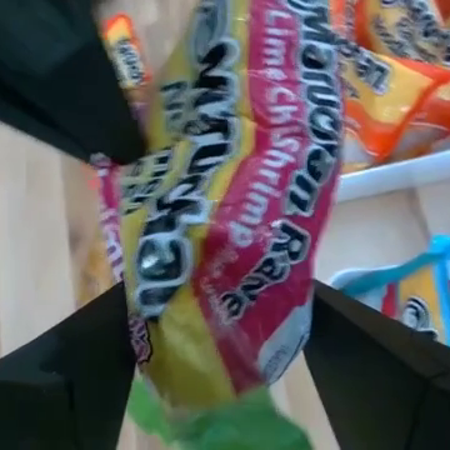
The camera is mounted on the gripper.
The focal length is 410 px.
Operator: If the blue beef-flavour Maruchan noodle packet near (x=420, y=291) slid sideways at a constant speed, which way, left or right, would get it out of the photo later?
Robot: left
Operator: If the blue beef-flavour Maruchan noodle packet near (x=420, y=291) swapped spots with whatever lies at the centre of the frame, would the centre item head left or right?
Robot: right
